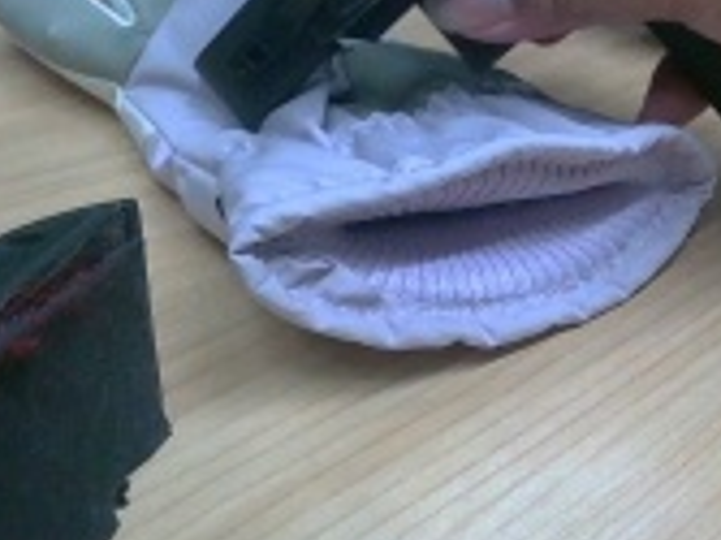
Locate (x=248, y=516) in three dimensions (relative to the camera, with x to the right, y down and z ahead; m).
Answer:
(-0.019, 0.042, 0.171)

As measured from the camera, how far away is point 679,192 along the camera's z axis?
224 mm

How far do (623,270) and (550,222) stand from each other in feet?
0.069

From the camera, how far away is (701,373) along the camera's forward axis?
194 millimetres

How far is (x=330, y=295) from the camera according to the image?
0.614 feet

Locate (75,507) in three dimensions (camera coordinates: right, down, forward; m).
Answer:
(-0.022, 0.019, 0.080)

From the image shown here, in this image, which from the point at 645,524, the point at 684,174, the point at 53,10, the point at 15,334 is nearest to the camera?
the point at 15,334

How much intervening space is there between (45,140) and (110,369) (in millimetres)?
224

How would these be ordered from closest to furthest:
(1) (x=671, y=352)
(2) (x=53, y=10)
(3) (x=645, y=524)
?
(3) (x=645, y=524) < (1) (x=671, y=352) < (2) (x=53, y=10)

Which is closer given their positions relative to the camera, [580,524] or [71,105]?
[580,524]

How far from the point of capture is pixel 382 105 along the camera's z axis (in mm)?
235

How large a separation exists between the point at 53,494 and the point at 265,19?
6.36 inches

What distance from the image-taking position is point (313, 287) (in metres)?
0.187

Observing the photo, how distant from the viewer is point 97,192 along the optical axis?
265 mm

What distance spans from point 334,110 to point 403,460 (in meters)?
0.093

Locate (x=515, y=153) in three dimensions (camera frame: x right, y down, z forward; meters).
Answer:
(0.032, -0.024, 0.188)

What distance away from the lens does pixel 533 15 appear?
0.703 ft

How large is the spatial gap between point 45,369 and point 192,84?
184 mm

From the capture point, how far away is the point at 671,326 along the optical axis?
0.207 metres

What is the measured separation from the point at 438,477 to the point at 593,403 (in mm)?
37

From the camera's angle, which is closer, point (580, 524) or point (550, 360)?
point (580, 524)

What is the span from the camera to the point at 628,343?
8.01 inches

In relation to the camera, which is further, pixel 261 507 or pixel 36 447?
pixel 261 507
